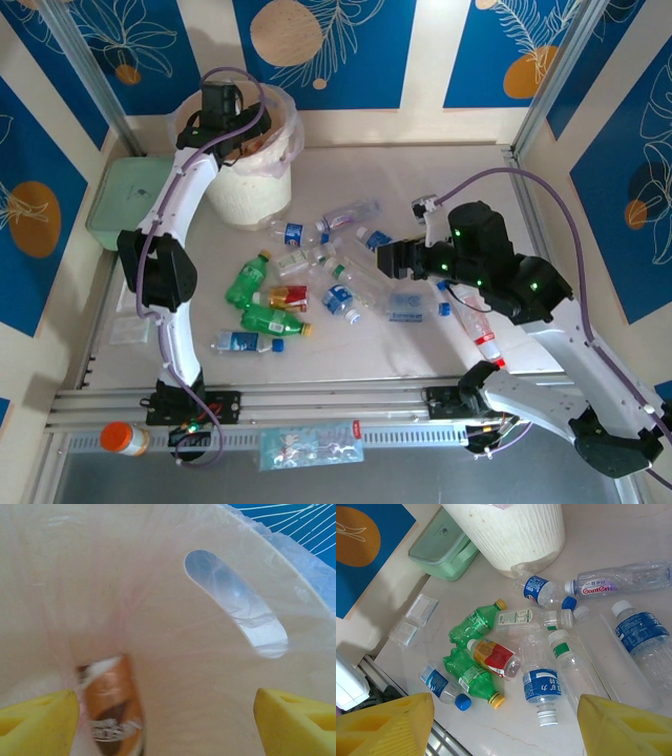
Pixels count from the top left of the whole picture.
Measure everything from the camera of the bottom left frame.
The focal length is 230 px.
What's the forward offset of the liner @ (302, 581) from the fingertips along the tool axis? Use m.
0.045m

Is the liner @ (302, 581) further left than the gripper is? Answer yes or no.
no

